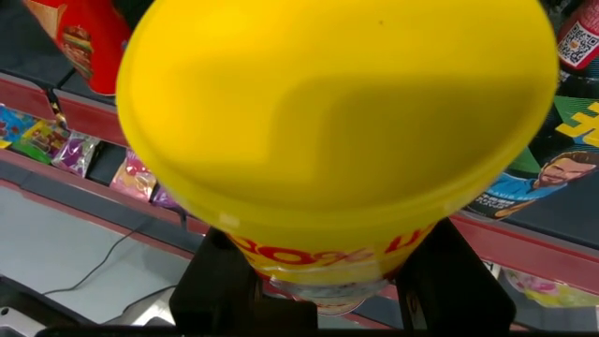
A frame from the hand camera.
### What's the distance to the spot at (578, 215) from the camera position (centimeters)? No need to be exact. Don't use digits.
Twenty-five centimetres

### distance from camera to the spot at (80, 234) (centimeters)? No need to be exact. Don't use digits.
One hundred nineteen centimetres

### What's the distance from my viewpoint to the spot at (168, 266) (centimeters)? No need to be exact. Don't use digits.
One hundred fourteen centimetres

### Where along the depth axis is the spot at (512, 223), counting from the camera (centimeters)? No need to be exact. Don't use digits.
Twenty-five centimetres

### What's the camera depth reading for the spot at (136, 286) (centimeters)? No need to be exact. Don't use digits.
One hundred twelve centimetres

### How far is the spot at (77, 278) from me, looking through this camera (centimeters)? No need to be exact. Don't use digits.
One hundred fourteen centimetres

